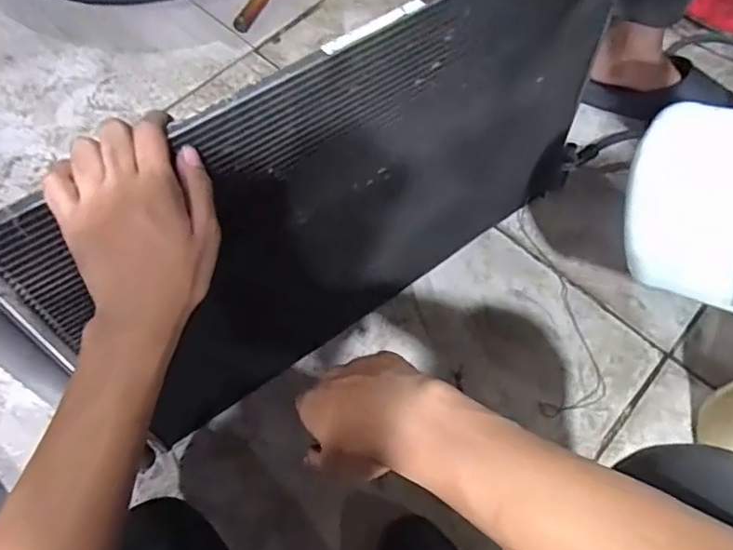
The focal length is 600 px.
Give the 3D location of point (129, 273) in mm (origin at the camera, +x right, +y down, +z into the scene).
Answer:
(-146, -1, 359)

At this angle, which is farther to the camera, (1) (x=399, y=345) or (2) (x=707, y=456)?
(1) (x=399, y=345)

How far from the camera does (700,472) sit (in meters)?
0.337

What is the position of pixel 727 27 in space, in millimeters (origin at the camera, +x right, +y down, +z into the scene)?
(658, -454, 1115)

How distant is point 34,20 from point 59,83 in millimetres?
222

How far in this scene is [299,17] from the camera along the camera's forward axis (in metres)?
1.102

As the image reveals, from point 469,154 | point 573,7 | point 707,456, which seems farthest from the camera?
point 469,154

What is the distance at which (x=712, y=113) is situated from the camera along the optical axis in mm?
508

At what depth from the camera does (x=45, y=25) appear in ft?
3.509

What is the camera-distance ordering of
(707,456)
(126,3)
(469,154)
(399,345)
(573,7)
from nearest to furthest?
(707,456), (573,7), (469,154), (399,345), (126,3)

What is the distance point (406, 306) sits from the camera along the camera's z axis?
84.8cm

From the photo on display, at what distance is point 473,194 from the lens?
77.3cm

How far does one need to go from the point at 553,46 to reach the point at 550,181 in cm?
30.0

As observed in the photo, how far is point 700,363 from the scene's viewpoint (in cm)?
85.6

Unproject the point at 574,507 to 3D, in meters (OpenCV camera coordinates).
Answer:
(0.095, 0.107, 0.291)

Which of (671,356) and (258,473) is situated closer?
(258,473)

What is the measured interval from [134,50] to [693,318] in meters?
1.004

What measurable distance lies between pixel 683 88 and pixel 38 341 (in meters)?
0.979

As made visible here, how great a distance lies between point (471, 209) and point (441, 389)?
491 millimetres

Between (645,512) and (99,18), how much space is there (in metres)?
1.176

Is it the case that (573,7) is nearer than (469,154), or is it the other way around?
(573,7)

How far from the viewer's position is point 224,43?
1.034m

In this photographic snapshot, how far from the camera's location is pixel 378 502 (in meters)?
0.719
